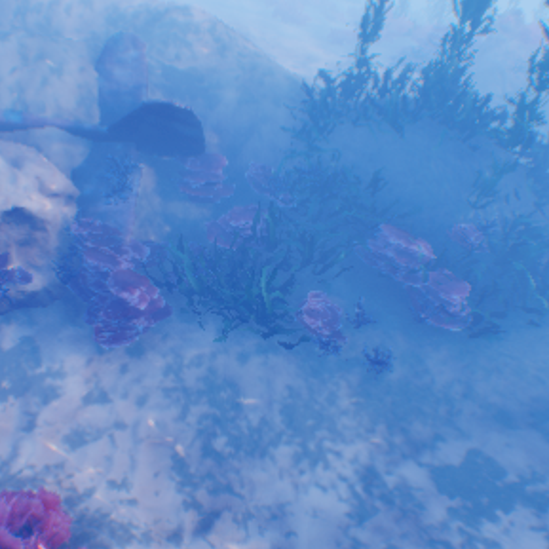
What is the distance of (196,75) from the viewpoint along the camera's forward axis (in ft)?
49.4

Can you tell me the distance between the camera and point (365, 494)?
885 cm

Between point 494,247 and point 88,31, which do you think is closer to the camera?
point 494,247

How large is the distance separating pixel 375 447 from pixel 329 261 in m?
3.95

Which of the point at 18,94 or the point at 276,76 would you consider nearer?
the point at 18,94

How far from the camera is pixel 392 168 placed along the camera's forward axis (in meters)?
13.4

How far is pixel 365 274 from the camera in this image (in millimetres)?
12561

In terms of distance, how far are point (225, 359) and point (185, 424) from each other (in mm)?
1405

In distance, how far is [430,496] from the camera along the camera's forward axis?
28.9 ft

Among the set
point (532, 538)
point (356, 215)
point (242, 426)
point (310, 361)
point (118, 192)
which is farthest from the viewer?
point (356, 215)

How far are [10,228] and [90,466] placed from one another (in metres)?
4.45

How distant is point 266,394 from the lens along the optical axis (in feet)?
33.7

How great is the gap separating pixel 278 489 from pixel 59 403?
12.5 ft

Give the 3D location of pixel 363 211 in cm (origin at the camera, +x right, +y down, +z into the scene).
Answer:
(179, -128, 1271)

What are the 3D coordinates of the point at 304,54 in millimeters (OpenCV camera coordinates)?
(1029, -8104, 22737)

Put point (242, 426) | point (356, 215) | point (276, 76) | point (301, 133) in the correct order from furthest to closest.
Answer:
point (276, 76) → point (301, 133) → point (356, 215) → point (242, 426)

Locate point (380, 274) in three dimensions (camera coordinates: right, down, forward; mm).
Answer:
(2082, 13, 12377)

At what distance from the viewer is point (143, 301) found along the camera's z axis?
10166 mm

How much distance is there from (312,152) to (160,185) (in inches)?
140

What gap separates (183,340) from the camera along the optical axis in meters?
10.9

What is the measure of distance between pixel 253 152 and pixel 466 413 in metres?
7.51

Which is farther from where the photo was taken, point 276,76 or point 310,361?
point 276,76

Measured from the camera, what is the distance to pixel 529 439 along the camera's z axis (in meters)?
9.65
